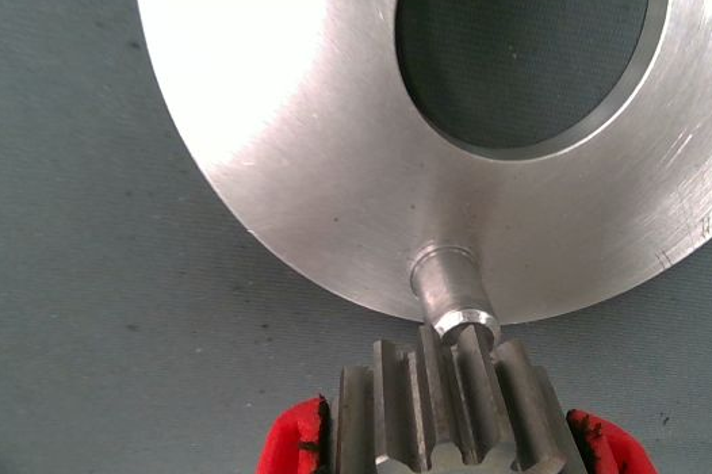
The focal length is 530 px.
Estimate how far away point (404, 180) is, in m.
0.110
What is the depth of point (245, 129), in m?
0.100
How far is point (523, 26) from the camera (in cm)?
10.5
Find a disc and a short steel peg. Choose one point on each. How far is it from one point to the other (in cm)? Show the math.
Disc: at (303, 141), depth ~ 10.3 cm
Short steel peg: at (451, 291), depth ~ 10.9 cm
Difference in the image plane ~ 4.1 cm
Depth difference = 10.9 - 10.3 = 0.6 cm
Straight-line distance = sqrt(difference in the image plane**2 + depth difference**2) = sqrt(4.1**2 + 0.6**2) = 4.1 cm
